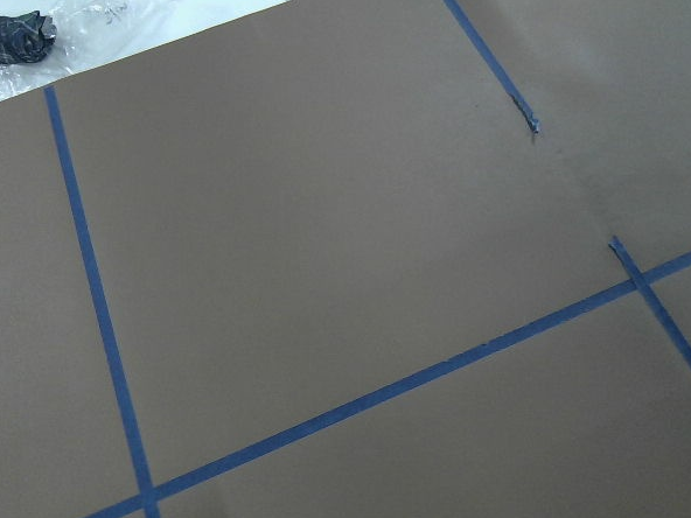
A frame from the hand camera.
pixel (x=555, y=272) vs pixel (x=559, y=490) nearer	Pixel (x=559, y=490).
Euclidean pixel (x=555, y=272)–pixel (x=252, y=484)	27.6 cm.
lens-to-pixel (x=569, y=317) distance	41.1 cm.
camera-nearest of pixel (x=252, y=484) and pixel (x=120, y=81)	Pixel (x=252, y=484).
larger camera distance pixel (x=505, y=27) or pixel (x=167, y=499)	Pixel (x=505, y=27).
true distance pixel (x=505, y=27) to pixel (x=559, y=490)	41.0 cm.
